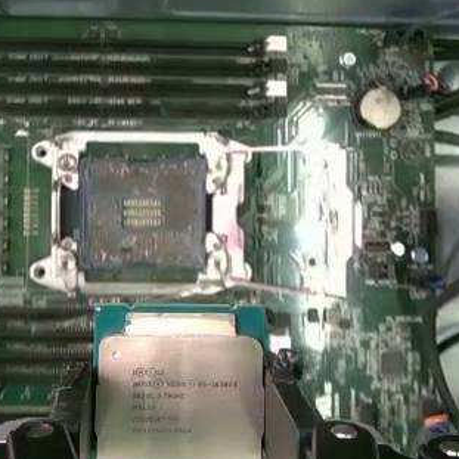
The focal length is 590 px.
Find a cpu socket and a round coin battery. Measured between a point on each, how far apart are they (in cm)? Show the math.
Cpu socket: pixel (143, 210), depth ≈ 27.4 cm
Round coin battery: pixel (382, 105), depth ≈ 27.9 cm
Offset across the image ≈ 12.5 cm
Depth offset = 27.9 - 27.4 = 0.5 cm
Straight-line distance = √(offset across the image² + depth offset²) = √(12.5² + 0.5²) = 12.5 cm
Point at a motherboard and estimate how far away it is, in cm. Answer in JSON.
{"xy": [15, 195], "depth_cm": 27.3}
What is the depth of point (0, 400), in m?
0.267
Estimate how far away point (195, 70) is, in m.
0.277
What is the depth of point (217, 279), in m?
0.274
